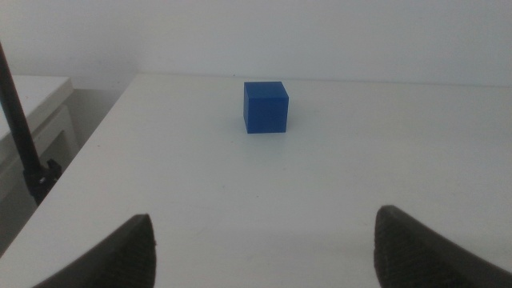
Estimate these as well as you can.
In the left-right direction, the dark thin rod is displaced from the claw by 28 cm to the left.
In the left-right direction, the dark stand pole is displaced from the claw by 28 cm to the left.
